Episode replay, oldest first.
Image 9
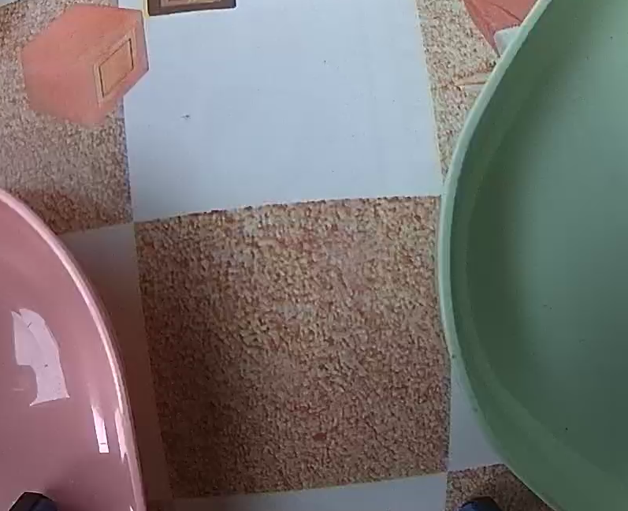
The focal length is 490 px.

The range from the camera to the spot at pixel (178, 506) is ten centimetres.
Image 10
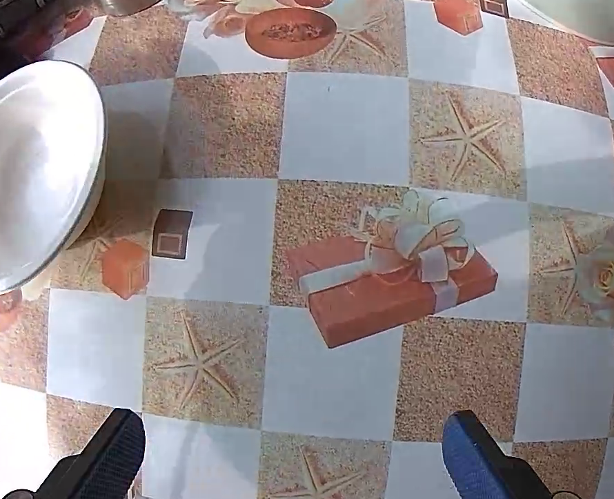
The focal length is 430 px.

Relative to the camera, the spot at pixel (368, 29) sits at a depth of twenty-three centimetres.
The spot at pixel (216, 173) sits twenty-two centimetres from the camera.
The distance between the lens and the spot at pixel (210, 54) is twenty-three centimetres.
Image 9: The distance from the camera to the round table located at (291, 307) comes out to nine centimetres.
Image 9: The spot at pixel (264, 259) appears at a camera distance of nine centimetres.
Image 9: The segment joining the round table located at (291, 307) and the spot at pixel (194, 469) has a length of four centimetres.
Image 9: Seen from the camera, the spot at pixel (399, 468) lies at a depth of ten centimetres.
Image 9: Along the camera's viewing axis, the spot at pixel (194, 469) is ten centimetres out.
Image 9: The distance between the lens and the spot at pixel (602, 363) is nine centimetres.
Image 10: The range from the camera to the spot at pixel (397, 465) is nineteen centimetres.
